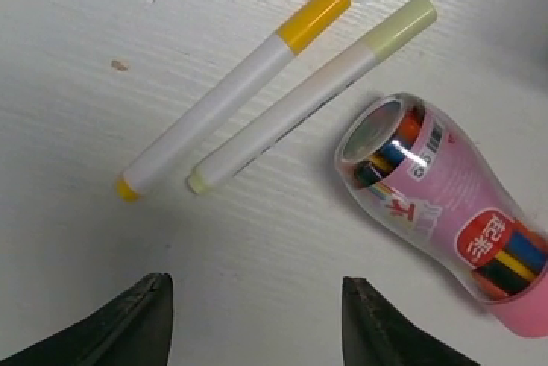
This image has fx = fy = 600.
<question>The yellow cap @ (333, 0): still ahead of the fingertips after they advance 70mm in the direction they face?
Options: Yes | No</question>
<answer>Yes</answer>
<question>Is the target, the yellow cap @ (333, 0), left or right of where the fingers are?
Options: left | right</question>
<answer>right</answer>
